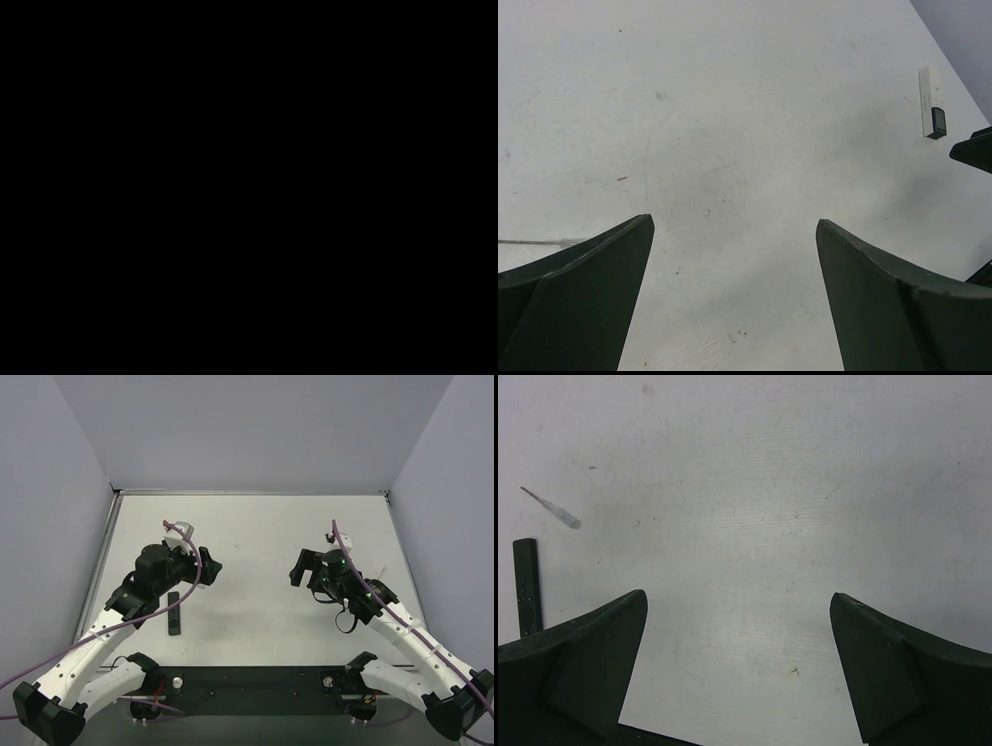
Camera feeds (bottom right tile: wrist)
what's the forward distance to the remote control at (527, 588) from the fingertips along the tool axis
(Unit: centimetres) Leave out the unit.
17.4
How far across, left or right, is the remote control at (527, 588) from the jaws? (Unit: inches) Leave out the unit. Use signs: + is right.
-12.5
